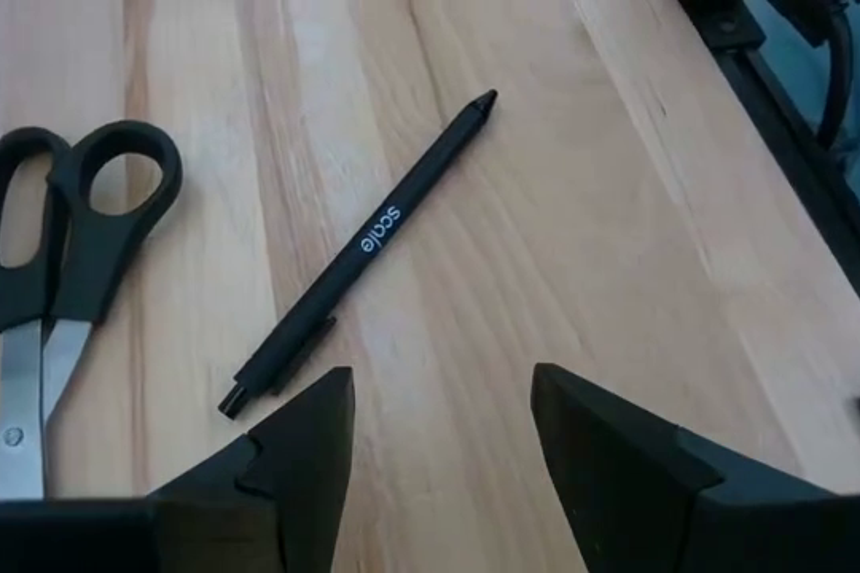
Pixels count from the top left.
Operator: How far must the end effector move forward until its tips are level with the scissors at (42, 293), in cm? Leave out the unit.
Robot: 5
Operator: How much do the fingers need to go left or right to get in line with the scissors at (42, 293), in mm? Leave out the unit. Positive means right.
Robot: -120
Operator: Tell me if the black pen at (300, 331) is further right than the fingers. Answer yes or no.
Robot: no
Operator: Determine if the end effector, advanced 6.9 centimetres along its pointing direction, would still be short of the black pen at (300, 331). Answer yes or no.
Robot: no
